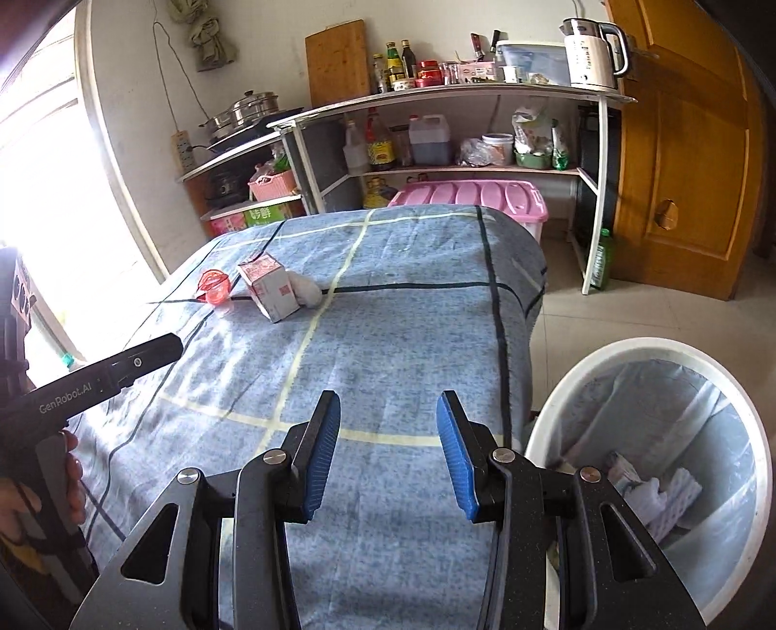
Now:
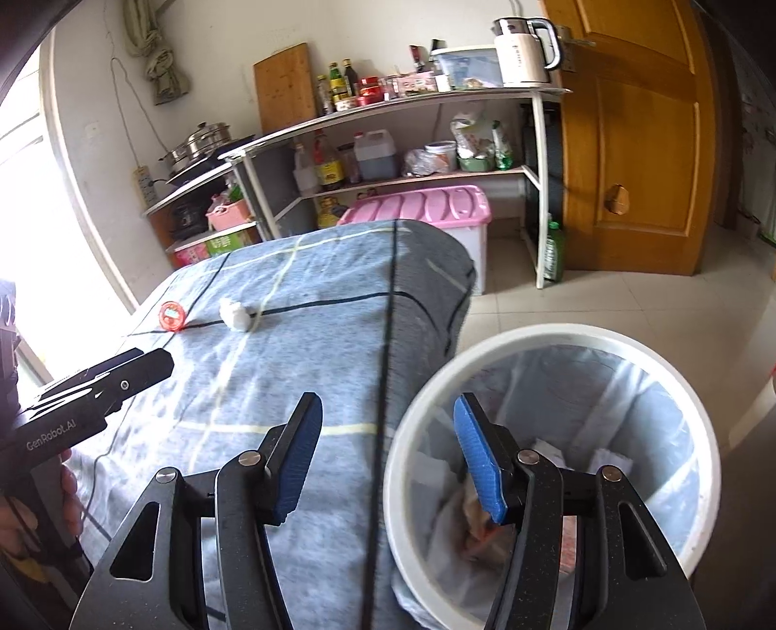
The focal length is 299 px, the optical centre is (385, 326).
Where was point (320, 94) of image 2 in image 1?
[376, 72]
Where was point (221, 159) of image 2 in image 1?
[269, 127]
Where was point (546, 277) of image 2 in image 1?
[592, 284]
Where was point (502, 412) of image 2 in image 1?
[593, 423]
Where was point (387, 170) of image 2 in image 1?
[441, 156]
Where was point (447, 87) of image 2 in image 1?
[514, 79]
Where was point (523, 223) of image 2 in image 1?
[571, 225]
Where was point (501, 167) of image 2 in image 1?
[556, 167]
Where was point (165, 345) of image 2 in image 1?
[205, 318]
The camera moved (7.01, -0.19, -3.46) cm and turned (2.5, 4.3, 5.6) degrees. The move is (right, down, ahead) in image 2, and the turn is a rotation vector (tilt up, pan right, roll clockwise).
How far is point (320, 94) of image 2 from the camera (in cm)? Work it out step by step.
Match in image 1: (376, 72)
Lens distortion: too large to triangulate
Estimated depth ≈ 100.6 cm
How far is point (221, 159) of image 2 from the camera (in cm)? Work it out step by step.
Match in image 1: (269, 127)
Lens distortion: too large to triangulate
Estimated depth ≈ 89.8 cm
